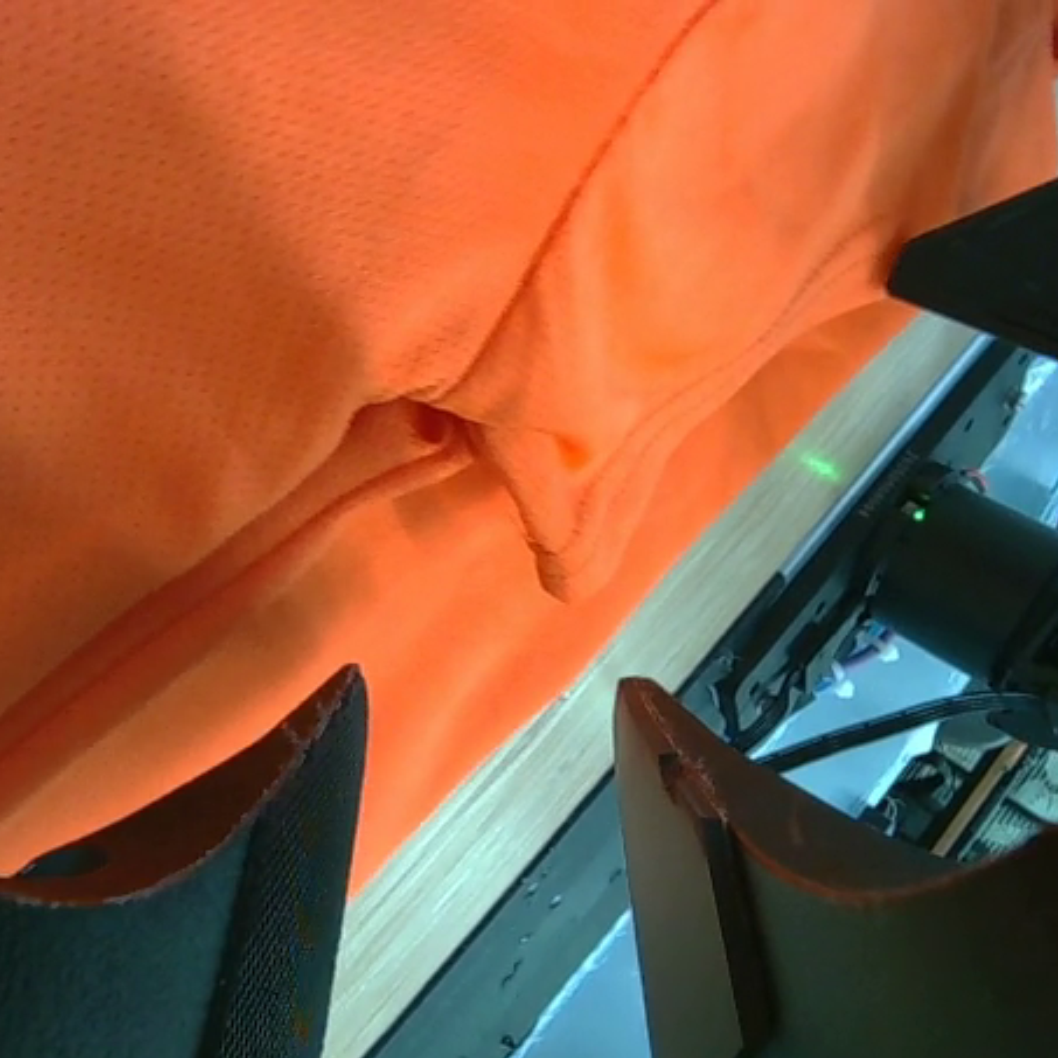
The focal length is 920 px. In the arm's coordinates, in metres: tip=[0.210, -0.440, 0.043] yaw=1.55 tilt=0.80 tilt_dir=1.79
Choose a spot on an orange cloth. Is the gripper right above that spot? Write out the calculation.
Orange cloth: pixel (237, 349)
Going straight down, the gripper lands at: (400, 606)
Error right in the image ≈ -0.027 m
Error up in the image ≈ 0.064 m
Image right, in the arm's axes = (cos(yaw), sin(yaw)) = (cos(1.55), sin(1.55)) = (0.021, 1.000)
Image up, in the arm's axes = (-sin(yaw), cos(yaw)) = (-1.000, 0.021)
Move = error right × image right + error up × image up = -0.027 × (0.021, 1.000) + 0.064 × (-1.000, 0.021) = (-0.065, -0.026) m
New position = tip + move = (0.210, -0.440) + (-0.065, -0.026) = (0.145, -0.466) m
Length of the move = √((-0.065)² + (-0.026)²) = 0.070 m
Lined up (within 0.02 m)? 0.070 ≥ 0.02, so no
